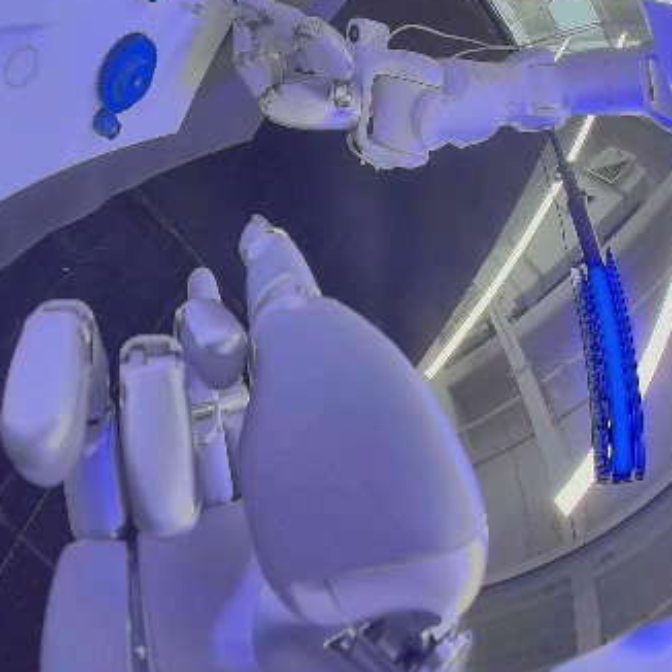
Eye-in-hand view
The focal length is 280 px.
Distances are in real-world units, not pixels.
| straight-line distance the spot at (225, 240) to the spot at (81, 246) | 434 millimetres. |
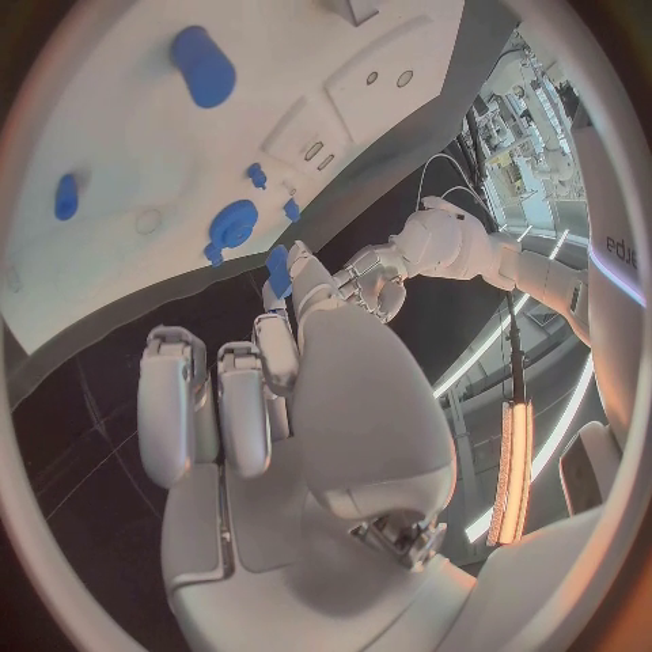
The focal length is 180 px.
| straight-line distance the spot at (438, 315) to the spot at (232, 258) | 1247 millimetres. |
